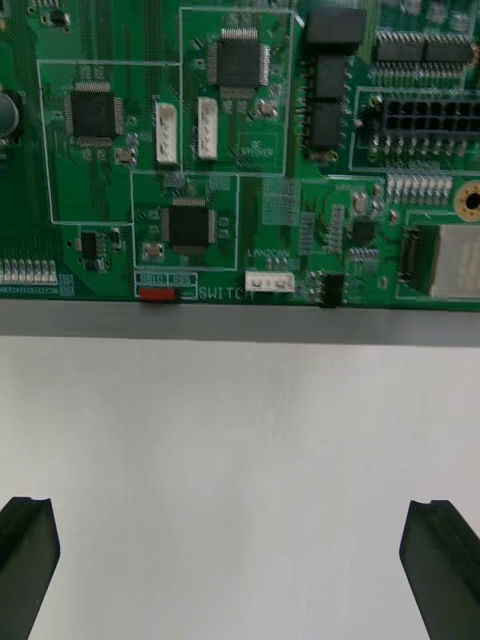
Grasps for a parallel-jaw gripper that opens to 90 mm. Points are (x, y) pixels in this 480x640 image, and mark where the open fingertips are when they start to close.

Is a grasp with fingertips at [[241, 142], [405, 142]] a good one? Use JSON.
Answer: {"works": false, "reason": "slips"}

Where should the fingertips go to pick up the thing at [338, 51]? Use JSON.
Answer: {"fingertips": [[192, 41], [461, 65]]}

